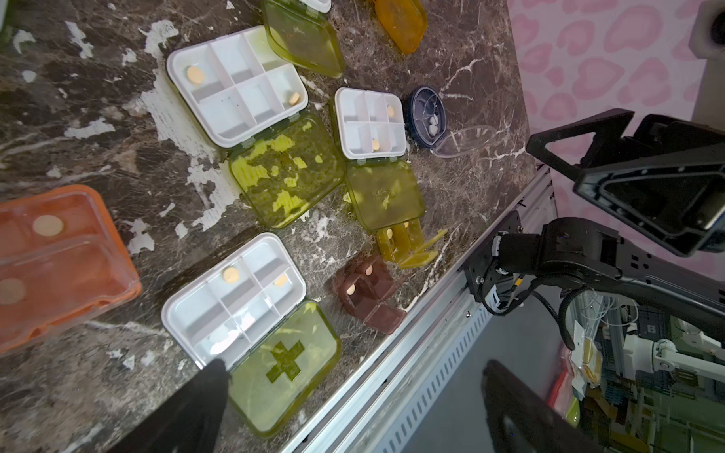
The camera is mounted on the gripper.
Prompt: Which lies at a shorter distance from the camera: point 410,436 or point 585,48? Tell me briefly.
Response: Point 410,436 sits closer.

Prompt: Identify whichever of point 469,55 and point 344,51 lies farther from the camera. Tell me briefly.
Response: Probably point 469,55.

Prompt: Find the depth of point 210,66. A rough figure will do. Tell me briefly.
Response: 185 mm or so.

